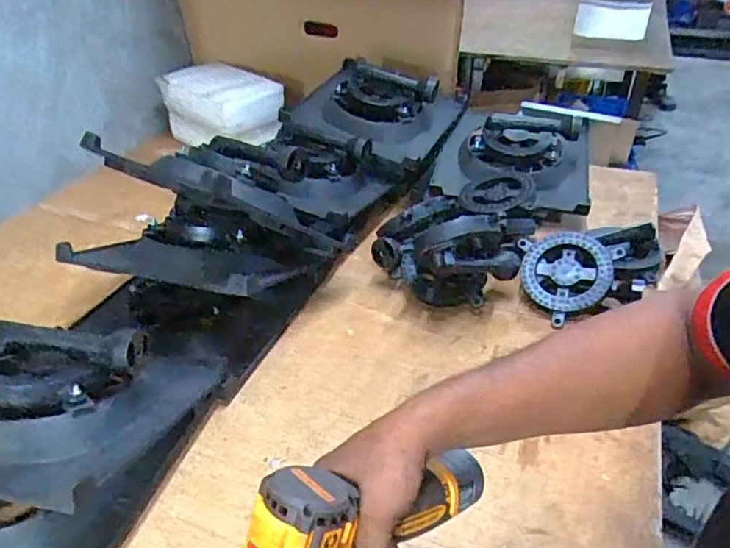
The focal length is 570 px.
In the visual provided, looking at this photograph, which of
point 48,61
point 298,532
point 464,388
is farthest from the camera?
point 48,61

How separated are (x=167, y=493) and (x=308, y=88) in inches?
48.77

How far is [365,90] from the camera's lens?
1.145 meters

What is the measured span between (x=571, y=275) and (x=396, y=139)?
449mm

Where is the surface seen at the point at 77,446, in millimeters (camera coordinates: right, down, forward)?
(-271, 163, 537)

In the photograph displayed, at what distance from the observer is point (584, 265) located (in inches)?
34.68

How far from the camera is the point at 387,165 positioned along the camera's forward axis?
42.30 inches

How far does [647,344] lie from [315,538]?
265 mm

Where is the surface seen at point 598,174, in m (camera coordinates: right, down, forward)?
(0.510, -0.216, 1.248)

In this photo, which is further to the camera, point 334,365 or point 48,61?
point 48,61

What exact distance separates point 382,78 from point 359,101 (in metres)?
0.065

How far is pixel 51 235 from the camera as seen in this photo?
1.077 metres

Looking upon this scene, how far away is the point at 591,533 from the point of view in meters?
0.585

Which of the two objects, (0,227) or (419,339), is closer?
(419,339)

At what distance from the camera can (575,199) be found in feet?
3.641

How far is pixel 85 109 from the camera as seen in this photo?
1.241 metres

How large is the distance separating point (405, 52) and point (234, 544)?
1.244 metres

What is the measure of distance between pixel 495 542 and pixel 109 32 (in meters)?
1.233

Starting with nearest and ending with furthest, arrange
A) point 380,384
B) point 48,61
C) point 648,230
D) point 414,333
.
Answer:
1. point 380,384
2. point 414,333
3. point 648,230
4. point 48,61

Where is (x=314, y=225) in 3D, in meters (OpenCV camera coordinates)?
(-0.082, -0.079, 0.933)

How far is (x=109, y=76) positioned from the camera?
50.04 inches

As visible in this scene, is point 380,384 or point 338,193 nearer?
point 380,384

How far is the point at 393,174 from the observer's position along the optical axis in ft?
3.573
